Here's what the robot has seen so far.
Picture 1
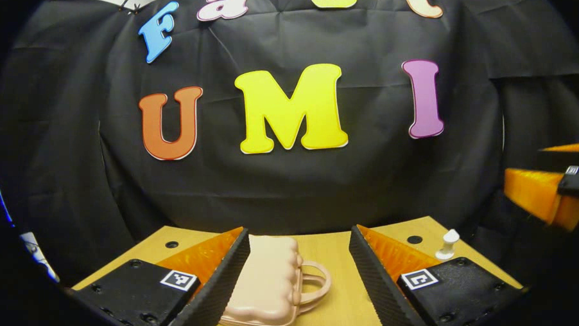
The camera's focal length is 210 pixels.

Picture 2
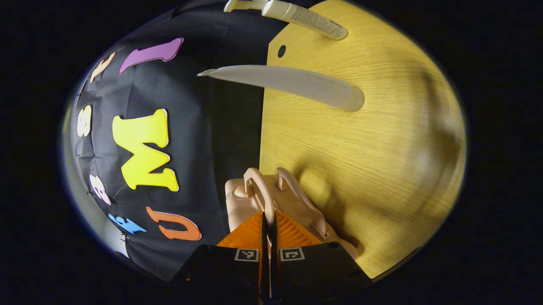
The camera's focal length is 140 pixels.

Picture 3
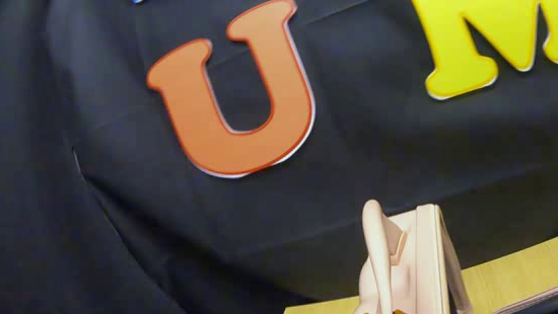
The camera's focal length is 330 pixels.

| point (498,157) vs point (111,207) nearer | point (498,157) |
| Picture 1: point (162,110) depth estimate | 65.5 centimetres |
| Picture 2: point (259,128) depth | 49.8 centimetres |
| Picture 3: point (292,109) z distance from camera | 53.1 centimetres |
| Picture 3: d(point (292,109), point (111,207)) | 48.1 centimetres |
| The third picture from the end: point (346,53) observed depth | 55.8 centimetres |
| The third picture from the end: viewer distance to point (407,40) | 51.6 centimetres |
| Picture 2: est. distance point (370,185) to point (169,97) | 60.0 centimetres |
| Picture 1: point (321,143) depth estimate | 62.9 centimetres |
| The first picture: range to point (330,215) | 68.3 centimetres |
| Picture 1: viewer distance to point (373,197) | 65.6 centimetres |
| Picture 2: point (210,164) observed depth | 48.3 centimetres |
